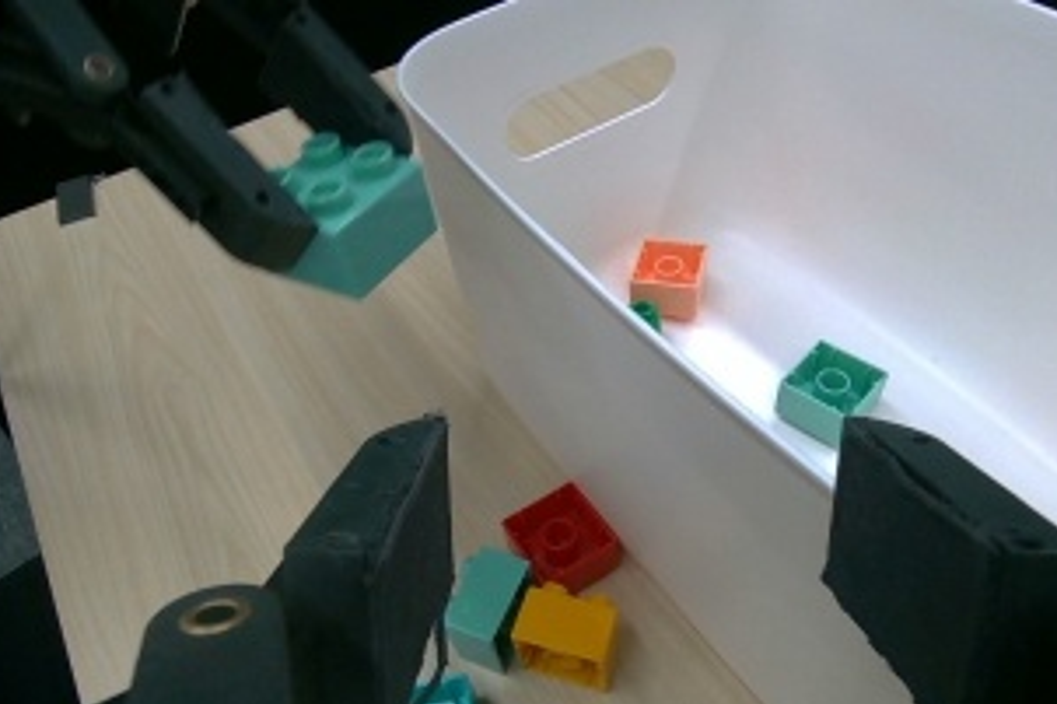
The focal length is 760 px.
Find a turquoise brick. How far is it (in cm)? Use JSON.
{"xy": [358, 187], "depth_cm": 17.0}
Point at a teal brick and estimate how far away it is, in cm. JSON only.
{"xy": [498, 572], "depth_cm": 26.1}
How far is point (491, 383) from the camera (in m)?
0.355
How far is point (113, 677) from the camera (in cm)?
28.0
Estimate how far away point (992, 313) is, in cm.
30.0
